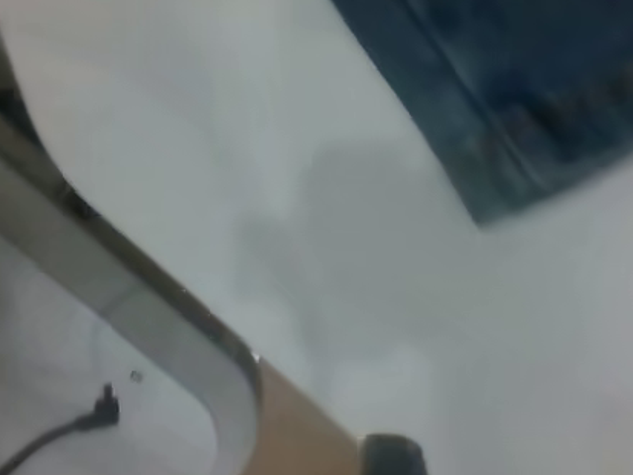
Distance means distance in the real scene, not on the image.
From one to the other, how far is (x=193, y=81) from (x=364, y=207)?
5.3 centimetres

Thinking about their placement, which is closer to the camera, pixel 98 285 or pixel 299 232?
pixel 299 232

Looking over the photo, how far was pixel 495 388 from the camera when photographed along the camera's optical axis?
0.255m

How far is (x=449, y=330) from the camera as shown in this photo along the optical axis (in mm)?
249

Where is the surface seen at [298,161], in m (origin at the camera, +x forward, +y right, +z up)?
(0.235, -0.005, 0.019)

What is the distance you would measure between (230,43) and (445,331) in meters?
0.094

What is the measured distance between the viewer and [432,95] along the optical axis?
0.229m

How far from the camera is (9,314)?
0.558 meters

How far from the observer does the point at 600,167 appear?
0.766 ft

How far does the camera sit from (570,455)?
0.857 feet

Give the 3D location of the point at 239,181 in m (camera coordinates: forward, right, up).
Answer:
(0.238, -0.020, 0.014)

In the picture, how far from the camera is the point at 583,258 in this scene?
24.2cm

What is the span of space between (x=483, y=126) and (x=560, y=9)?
0.032 metres

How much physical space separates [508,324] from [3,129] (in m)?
0.394

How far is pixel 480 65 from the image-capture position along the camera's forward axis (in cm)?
22.6

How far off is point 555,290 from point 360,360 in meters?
0.055

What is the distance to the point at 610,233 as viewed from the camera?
24.0 centimetres

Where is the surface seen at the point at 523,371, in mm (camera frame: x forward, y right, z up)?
(253, 56, -36)

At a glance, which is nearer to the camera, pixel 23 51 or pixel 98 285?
pixel 23 51
